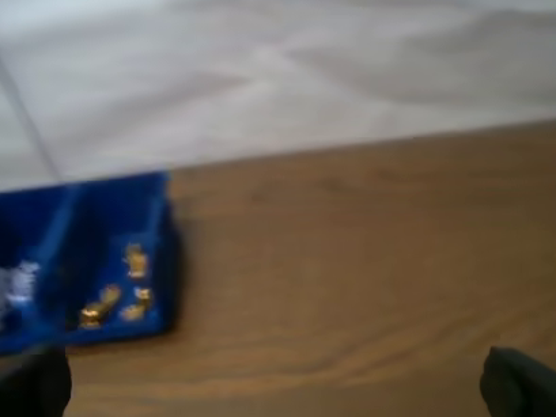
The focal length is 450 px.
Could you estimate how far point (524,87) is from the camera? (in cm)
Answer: 60.4 cm.
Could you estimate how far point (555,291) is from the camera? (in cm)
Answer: 41.2 cm.
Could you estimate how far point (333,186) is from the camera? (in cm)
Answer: 56.5 cm.
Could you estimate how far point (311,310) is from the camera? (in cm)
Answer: 41.9 cm.
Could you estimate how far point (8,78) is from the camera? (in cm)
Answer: 50.8 cm.
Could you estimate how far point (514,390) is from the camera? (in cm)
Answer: 8.8 cm.
